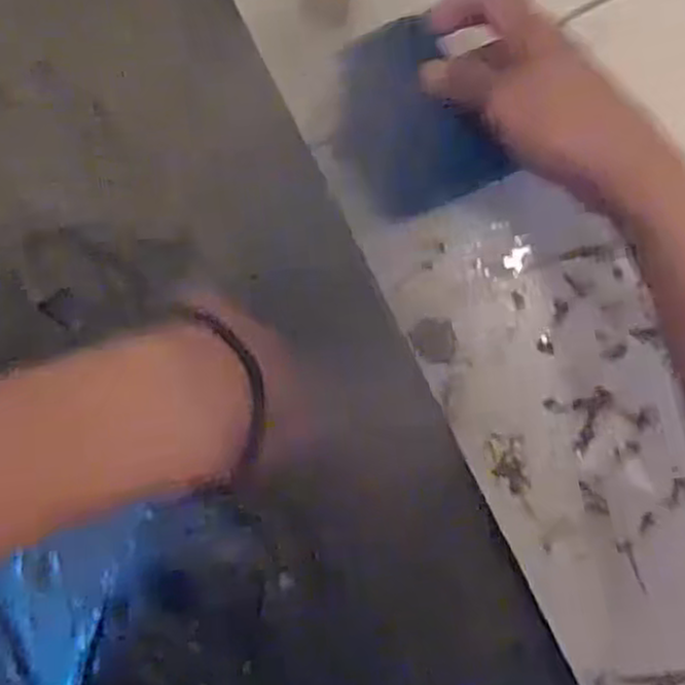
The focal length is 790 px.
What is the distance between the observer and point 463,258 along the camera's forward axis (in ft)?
1.636

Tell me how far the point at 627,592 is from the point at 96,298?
1.241 feet

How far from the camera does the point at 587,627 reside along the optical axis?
0.509m

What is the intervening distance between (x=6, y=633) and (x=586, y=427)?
403mm

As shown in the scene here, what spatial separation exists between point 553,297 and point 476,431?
0.318 ft

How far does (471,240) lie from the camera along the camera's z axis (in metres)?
0.496

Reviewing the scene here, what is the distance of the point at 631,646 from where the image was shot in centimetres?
50.7

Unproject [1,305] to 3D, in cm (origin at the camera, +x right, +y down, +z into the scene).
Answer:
(-21.6, -2.5, 51.2)

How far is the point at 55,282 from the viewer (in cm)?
51.2

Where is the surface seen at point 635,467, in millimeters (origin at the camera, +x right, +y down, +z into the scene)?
(181, 75, 501)

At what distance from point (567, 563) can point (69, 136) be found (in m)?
0.421

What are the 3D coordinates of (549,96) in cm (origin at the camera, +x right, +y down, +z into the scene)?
(10.0, -11.9, 36.8)

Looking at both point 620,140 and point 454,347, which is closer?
point 620,140

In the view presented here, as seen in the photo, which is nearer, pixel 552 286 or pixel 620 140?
pixel 620 140

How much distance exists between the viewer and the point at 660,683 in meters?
0.508

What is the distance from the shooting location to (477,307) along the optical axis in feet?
1.646

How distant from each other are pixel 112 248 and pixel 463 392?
0.801 feet

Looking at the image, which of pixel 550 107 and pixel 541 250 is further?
pixel 541 250

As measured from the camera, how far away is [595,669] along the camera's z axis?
0.510m

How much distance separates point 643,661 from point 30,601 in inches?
15.58

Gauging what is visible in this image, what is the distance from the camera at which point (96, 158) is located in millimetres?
521
